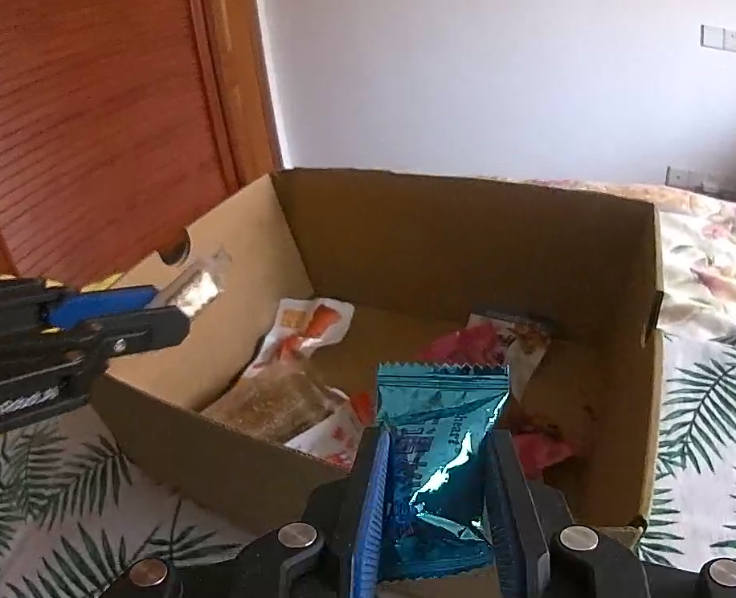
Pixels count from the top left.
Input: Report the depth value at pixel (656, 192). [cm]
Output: 109.1 centimetres.
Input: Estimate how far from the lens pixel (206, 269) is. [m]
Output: 0.237 metres.
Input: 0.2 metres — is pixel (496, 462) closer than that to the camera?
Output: Yes.
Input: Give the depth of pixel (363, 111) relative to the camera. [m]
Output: 2.140 metres.
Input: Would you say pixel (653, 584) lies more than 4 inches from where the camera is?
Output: No.
